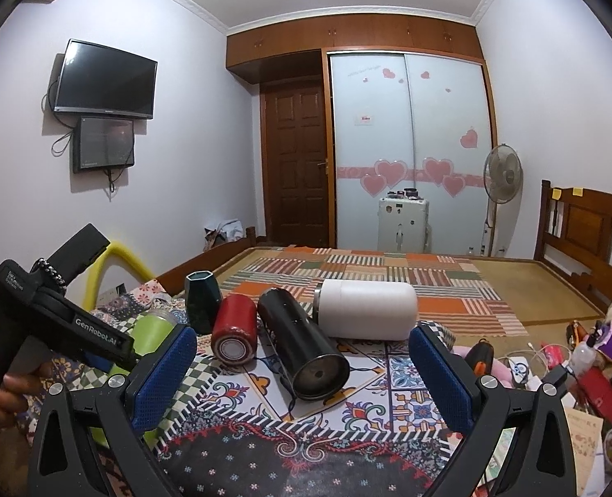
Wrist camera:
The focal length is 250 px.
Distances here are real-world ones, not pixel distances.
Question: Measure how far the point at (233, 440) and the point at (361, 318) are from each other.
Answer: 20.8 cm

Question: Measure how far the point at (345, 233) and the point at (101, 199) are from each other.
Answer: 192.1 cm

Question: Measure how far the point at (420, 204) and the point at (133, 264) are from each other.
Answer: 190.5 cm

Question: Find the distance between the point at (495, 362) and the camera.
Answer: 37.5 cm

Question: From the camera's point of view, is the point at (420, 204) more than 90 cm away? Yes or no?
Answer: Yes

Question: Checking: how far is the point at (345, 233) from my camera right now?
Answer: 226.1 cm

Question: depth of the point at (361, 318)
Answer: 30.7 cm

